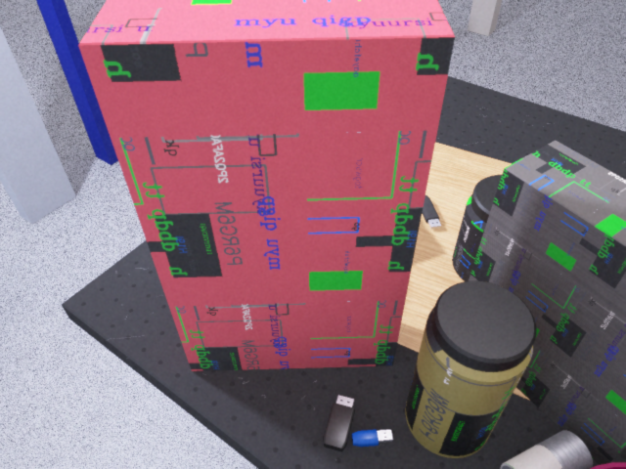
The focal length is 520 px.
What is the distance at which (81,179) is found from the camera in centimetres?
193.6

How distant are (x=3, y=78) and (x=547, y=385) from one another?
161.2 centimetres

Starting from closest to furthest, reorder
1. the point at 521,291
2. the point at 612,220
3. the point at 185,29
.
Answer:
1. the point at 185,29
2. the point at 612,220
3. the point at 521,291

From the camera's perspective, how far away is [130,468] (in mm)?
1199

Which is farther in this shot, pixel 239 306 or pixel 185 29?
pixel 239 306

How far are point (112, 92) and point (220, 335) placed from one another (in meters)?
0.234

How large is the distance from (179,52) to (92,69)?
47 mm

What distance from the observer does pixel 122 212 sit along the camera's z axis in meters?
1.806

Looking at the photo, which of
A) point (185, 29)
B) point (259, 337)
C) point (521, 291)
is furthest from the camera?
point (259, 337)

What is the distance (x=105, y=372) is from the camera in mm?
1372

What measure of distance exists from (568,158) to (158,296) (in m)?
0.406

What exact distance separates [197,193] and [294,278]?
4.13 inches

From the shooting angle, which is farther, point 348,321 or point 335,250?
point 348,321

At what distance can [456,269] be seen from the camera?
55.7 cm

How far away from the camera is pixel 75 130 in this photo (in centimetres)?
216.0

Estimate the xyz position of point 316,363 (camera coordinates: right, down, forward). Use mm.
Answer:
(3, 120, 481)

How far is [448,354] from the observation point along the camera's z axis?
339 mm

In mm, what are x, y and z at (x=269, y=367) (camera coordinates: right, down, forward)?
(-40, 124, 484)

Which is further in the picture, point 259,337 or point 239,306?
point 259,337

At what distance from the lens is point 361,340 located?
455 mm

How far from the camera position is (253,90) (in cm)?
28.0

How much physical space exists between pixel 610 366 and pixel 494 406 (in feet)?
0.289

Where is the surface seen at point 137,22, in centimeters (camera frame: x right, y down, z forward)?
(-9.3, -11.2, 27.5)
